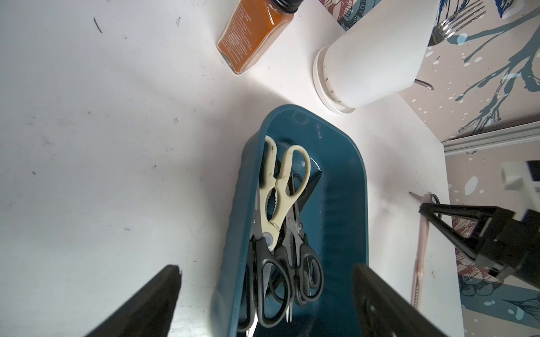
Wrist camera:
| end effector lateral offset to the shallow teal plastic storage box at column 344, row 204 | 10 cm right |
| fingertips to the shallow teal plastic storage box at column 344, row 204 along approach axis | 14 cm |
